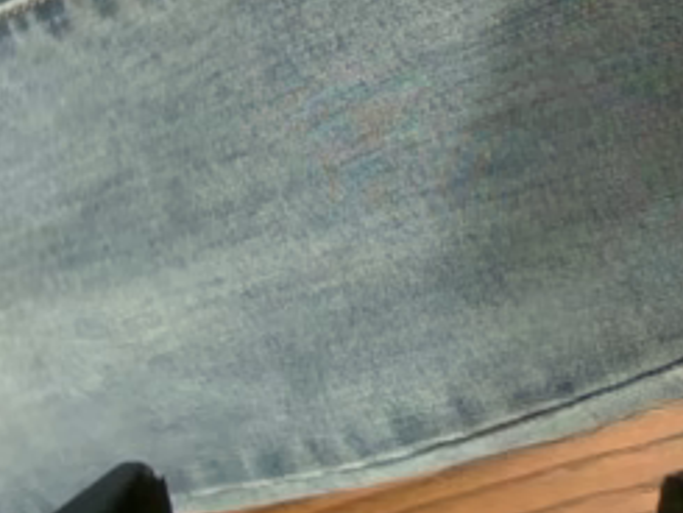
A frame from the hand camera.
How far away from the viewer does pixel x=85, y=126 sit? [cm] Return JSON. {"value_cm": 22.1}
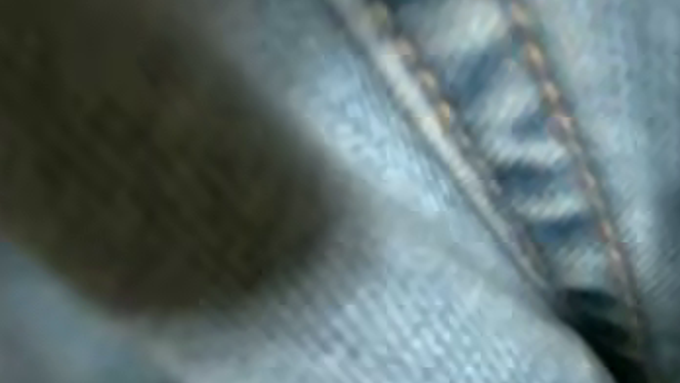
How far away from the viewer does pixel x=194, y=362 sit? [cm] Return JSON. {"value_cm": 9.2}
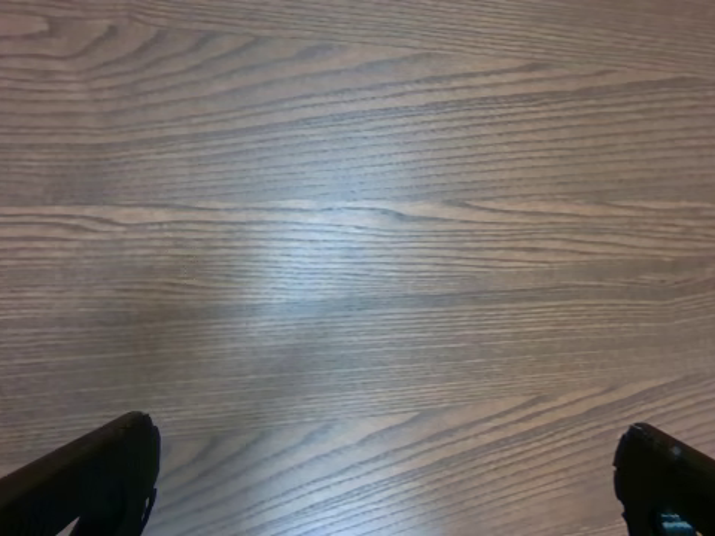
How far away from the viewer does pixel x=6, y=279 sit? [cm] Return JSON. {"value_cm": 31.7}
